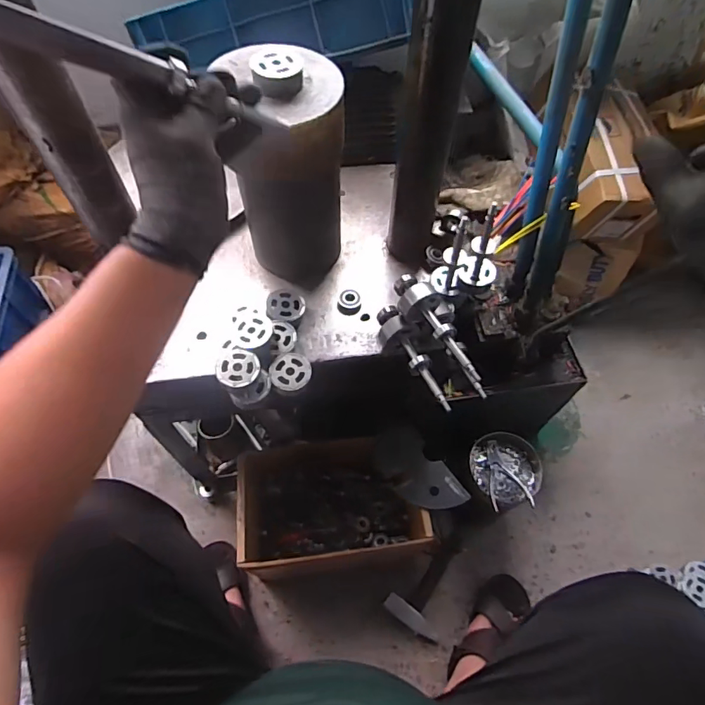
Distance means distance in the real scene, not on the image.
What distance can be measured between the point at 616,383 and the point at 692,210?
967 mm

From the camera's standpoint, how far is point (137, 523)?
1.643 ft

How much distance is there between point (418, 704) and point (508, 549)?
58.8 centimetres

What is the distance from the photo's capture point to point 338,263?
734 mm

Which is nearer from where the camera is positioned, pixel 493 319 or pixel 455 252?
pixel 455 252

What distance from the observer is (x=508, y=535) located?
3.169ft

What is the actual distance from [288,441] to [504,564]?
518 millimetres

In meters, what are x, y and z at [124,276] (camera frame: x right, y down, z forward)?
(-0.162, -0.054, 0.344)

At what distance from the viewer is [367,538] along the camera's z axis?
2.893 feet

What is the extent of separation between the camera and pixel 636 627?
445mm

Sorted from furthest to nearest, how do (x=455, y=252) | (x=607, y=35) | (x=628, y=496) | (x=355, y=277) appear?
(x=628, y=496) → (x=355, y=277) → (x=455, y=252) → (x=607, y=35)

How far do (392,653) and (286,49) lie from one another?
948mm

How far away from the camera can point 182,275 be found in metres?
0.37

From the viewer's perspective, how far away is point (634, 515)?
99.2 cm

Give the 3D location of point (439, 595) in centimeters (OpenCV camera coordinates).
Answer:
(17.1, 47.6, 89.5)

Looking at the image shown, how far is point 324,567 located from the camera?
2.979 feet

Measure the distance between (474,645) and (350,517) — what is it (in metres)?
0.31

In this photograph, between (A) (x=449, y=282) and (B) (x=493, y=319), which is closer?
(A) (x=449, y=282)

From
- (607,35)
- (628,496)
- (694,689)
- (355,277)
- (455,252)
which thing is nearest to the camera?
(694,689)

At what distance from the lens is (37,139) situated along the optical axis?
0.50 meters

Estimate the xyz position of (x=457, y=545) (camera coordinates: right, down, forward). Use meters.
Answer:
(0.215, 0.396, 0.940)

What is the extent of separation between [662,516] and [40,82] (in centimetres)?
127.3

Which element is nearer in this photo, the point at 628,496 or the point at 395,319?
the point at 395,319
